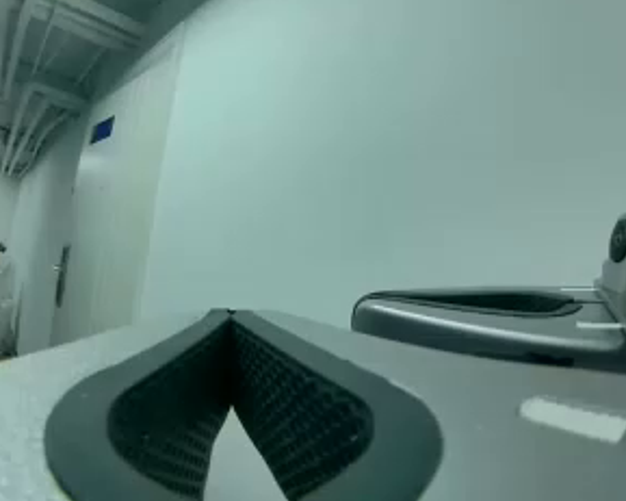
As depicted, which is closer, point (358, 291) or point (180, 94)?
point (358, 291)

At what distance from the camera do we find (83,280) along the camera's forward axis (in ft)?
4.08

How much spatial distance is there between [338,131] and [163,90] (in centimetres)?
81.3

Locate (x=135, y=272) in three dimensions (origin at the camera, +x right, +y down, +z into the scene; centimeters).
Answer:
(-56.3, 9.6, 97.8)

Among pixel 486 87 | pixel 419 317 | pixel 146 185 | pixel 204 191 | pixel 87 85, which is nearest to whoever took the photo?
pixel 419 317

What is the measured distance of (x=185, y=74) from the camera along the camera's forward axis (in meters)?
0.93

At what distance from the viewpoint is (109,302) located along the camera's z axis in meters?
1.07

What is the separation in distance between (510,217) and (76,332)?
5.149ft

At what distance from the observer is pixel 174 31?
1.01 m

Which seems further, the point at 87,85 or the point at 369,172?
the point at 87,85

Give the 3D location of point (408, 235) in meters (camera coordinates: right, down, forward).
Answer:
(0.141, -0.019, 0.504)

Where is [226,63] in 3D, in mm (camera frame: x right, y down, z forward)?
(-228, -522, 796)

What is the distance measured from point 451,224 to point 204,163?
2.032 ft

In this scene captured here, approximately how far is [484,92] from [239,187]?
0.52 m

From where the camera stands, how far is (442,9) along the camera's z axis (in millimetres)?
456

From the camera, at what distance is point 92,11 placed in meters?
0.97

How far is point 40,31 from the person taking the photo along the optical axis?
1320mm

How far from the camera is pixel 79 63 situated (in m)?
1.76

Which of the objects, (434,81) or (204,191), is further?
(204,191)

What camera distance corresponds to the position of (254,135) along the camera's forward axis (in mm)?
710

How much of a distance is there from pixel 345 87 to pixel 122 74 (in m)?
1.46

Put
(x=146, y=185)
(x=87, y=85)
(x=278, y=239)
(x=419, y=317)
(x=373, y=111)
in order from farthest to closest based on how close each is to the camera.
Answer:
(x=87, y=85), (x=146, y=185), (x=278, y=239), (x=373, y=111), (x=419, y=317)

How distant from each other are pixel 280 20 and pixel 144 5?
1.22m
